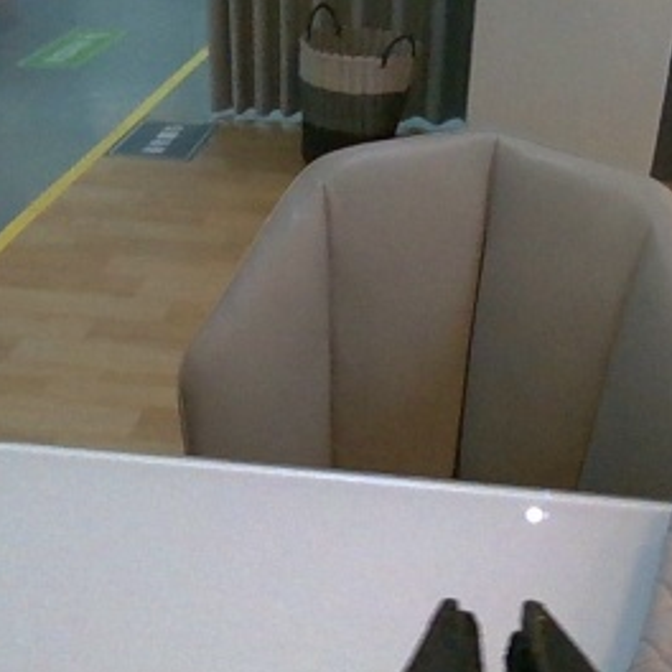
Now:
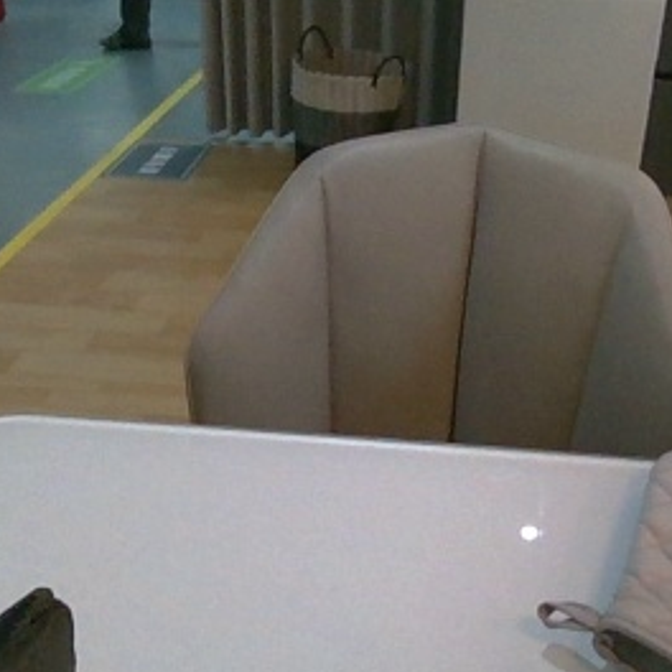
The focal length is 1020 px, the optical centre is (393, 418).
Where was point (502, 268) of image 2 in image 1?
[514, 287]
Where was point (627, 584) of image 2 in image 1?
[644, 655]
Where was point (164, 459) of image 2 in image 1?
[152, 493]
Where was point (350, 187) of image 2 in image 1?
[353, 198]
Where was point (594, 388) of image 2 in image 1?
[608, 415]
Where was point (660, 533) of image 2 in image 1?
out of view
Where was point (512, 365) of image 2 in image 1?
[523, 389]
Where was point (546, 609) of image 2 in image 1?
out of view
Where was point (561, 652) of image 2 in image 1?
out of view
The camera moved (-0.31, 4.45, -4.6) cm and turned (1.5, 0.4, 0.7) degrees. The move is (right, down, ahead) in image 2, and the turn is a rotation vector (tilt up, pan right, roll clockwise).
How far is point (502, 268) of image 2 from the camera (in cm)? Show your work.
Same point in image 1: (514, 287)
Lens distortion: small
Corrected for the turn = (514, 287) rotated by (-1.5, -0.4, -0.7) degrees = (505, 313)
Parallax in y = 313 - 268 = 45 px
Pixels from centre = 313 - 418 = -105 px
Depth = (focal length * move down - pixels from centre * move ahead) / parallax = (1020 * 4.45 - (-105) * (-4.6)) / 45 = (4539 - 483) / 45 = 4056 / 45 = 90.1 cm
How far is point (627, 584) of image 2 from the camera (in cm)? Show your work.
Same point in image 1: (644, 655)
Lens distortion: small
Corrected for the turn = (644, 655) rotated by (-1.5, -0.4, -0.7) degrees = (641, 680)
Parallax in y = 680 - 584 = 96 px
Pixels from centre = 680 - 418 = 262 px
Depth = (focal length * move down - pixels from centre * move ahead) / parallax = (1020 * 4.45 - 262 * (-4.6)) / 96 = (4539 - (-1205.2)) / 96 = 5744.2 / 96 = 59.8 cm
